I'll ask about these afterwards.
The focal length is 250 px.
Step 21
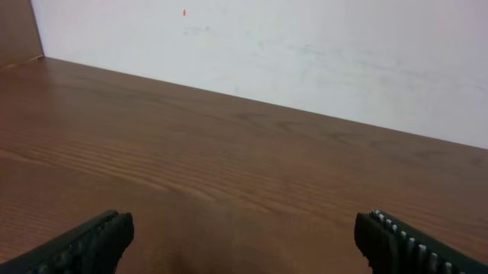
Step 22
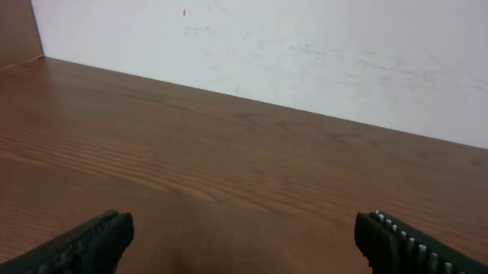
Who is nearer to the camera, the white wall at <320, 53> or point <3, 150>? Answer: Point <3, 150>.
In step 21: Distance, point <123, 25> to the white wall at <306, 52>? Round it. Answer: About 17 inches.
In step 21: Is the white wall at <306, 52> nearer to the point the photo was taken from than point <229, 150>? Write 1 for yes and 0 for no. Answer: 0
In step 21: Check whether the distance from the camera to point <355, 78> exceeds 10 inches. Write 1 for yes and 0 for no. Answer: 1
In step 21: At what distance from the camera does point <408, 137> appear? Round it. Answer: About 24 inches.
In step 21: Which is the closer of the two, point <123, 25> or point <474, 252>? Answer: Point <474, 252>.
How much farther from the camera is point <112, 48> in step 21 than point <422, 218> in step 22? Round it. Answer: 10 inches.
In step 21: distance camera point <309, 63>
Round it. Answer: About 23 inches.
